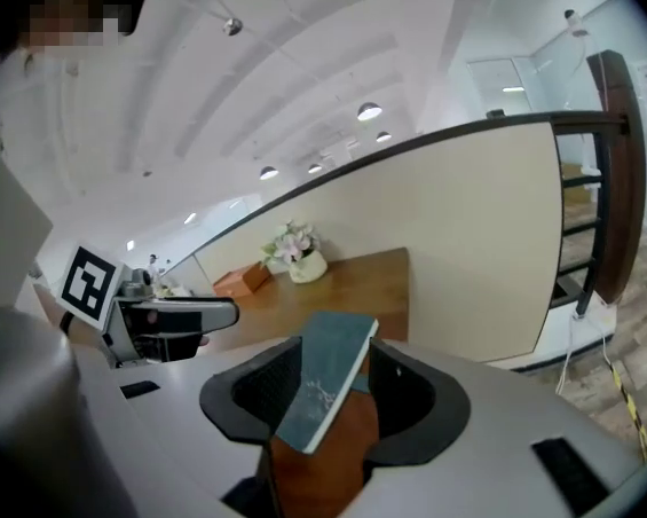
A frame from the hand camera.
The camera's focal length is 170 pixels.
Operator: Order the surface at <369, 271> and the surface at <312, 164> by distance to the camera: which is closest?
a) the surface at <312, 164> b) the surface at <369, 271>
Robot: b
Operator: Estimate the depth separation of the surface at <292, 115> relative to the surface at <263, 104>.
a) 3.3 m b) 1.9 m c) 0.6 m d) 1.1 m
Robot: c
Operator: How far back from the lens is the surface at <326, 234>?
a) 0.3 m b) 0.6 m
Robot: b
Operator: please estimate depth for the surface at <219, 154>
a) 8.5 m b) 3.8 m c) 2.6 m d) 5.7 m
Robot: b
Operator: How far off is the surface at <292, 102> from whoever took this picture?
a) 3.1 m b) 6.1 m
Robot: a
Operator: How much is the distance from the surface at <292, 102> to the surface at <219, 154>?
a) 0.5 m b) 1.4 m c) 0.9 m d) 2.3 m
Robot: d
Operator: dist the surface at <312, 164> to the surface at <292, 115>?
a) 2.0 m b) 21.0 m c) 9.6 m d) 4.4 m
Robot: a
